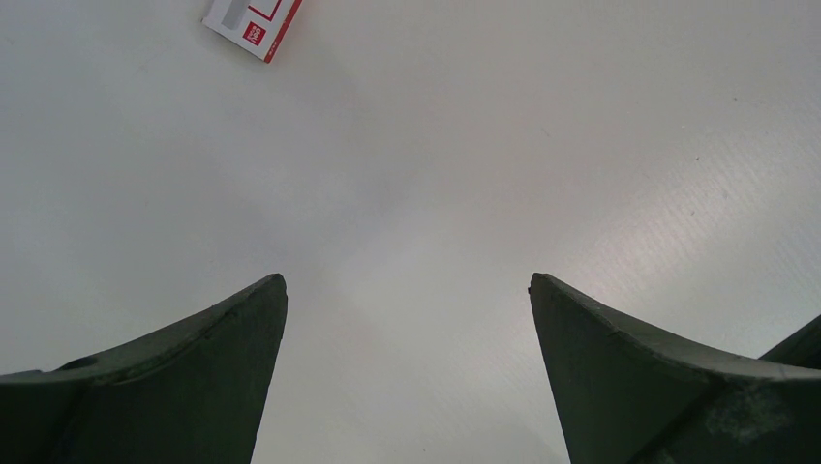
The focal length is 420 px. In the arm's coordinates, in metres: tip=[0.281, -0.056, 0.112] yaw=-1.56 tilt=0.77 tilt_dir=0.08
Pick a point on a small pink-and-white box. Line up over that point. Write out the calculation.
Small pink-and-white box: at (254, 21)
Going straight down, the gripper lands at: (421, 244)
Offset right in the picture ≈ -0.092 m
Offset up in the picture ≈ 0.126 m
Picture right, in the arm's axes = (cos(yaw), sin(yaw)) = (cos(-1.56), sin(-1.56)) = (0.011, -1.000)
Picture up, in the arm's axes = (-sin(yaw), cos(yaw)) = (1.000, 0.011)
Move = offset right · picture right + offset up · picture up = -0.092 · (0.011, -1.000) + 0.126 · (1.000, 0.011) = (0.125, 0.093) m
Target = tip + move = (0.281, -0.056) + (0.125, 0.093) = (0.406, 0.037) m
Distance to move = √(0.125² + 0.093²) = 0.156 m
Lined up before the move (within 0.02 m)? 0.156 ≥ 0.02, so no
